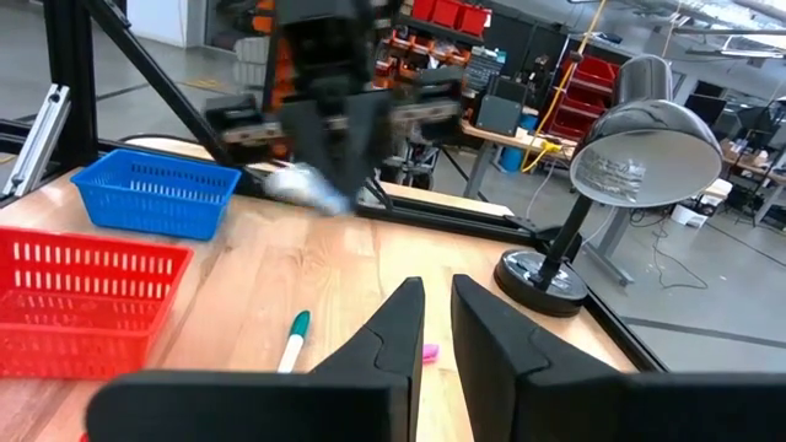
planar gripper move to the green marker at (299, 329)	100 millimetres left, 165 millimetres down
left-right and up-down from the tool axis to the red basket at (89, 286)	276 millimetres left, 116 millimetres down
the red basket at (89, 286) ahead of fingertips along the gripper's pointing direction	202 millimetres
